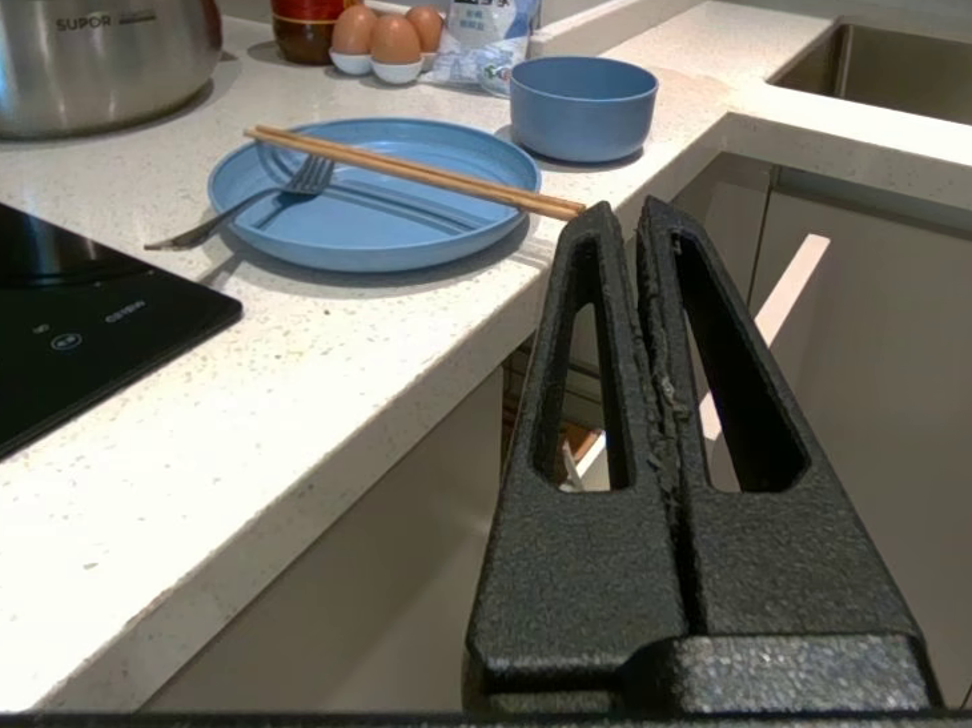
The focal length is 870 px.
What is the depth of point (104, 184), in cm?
57.3
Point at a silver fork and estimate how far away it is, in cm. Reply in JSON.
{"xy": [244, 208], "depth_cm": 49.9}
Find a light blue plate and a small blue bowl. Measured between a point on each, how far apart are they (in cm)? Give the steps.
Light blue plate: pixel (370, 208), depth: about 55.3 cm
Small blue bowl: pixel (585, 107), depth: about 61.5 cm
Offset across the image: about 15.8 cm
Depth offset = 61.5 - 55.3 = 6.2 cm
Total distance = sqrt(offset across the image^2 + depth offset^2) = sqrt(15.8^2 + 6.2^2) = 17.0 cm
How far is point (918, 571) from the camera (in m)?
0.916
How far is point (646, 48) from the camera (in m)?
0.936
